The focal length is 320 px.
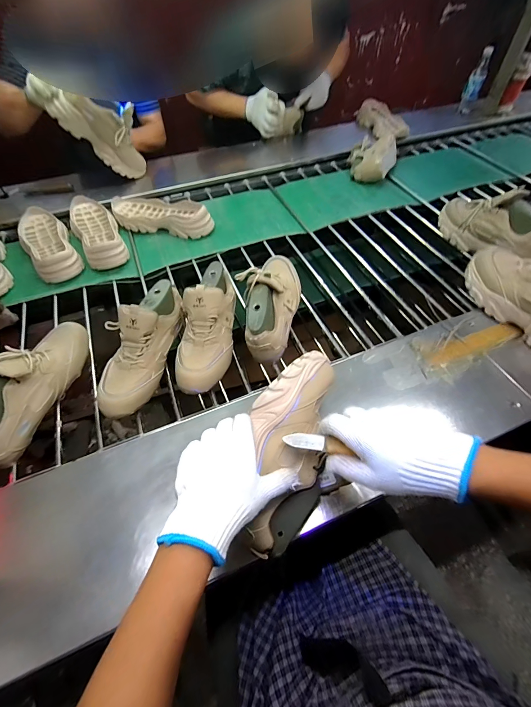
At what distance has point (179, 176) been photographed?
137.0 cm

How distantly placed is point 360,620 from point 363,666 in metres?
0.117

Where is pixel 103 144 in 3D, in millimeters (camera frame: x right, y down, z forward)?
(-477, -617, 941)

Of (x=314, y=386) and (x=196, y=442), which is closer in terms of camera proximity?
(x=196, y=442)

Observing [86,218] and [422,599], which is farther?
[86,218]

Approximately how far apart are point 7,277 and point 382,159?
1.133m

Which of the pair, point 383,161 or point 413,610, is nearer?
point 413,610

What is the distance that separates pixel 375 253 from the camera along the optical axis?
893 mm

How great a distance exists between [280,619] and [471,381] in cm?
51.5

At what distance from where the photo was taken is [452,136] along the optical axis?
1.297 meters

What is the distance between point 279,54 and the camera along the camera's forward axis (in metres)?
1.104

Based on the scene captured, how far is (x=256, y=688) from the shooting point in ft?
1.404

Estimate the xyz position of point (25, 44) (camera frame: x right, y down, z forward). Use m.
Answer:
(-0.753, -0.972, 1.001)

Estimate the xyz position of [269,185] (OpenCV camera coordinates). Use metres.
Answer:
(0.015, -0.583, 1.102)

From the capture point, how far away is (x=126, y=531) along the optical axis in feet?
1.475

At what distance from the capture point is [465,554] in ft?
3.350

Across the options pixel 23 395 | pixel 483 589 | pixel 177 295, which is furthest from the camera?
pixel 483 589

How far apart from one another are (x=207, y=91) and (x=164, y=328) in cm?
101.6

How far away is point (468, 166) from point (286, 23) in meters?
0.811

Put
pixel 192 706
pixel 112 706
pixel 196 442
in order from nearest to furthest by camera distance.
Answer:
pixel 112 706, pixel 196 442, pixel 192 706

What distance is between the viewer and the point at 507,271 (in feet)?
2.109

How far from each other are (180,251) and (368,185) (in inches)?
27.44

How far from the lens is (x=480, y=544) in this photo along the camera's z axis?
1031 millimetres
